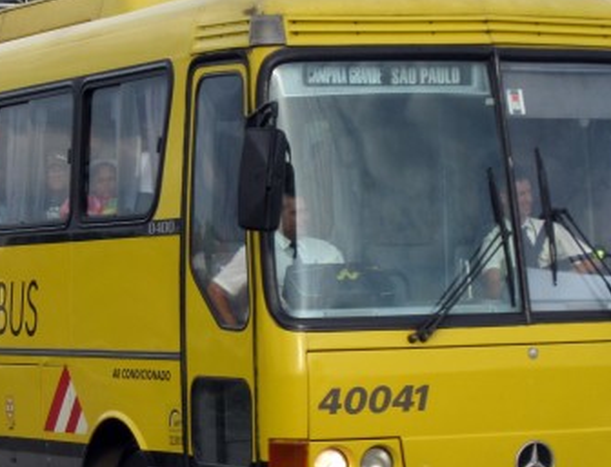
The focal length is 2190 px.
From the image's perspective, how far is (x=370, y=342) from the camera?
9.62 meters

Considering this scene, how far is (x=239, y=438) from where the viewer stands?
389 inches

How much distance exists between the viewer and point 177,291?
10503 mm

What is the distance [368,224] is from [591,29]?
160 cm

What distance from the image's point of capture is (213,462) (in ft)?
33.1

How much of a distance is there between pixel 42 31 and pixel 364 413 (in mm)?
4742

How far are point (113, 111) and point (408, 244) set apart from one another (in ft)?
7.66

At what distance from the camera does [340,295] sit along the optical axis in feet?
31.9

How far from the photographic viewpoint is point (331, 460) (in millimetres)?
9502

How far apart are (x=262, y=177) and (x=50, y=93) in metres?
3.00

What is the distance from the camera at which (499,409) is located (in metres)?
9.77

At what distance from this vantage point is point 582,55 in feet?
34.4

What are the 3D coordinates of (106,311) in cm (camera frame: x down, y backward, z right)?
(40, -1126, -102)

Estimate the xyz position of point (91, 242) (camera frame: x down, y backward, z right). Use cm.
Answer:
(5, -1146, -112)

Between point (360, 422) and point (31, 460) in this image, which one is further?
point (31, 460)

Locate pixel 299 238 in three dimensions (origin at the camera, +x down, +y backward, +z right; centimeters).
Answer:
(2, -978, -3)

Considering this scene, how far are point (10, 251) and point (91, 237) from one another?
1.09m

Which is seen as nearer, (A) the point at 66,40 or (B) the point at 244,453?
(B) the point at 244,453

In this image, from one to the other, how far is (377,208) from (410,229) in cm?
18

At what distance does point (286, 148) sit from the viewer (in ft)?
31.7
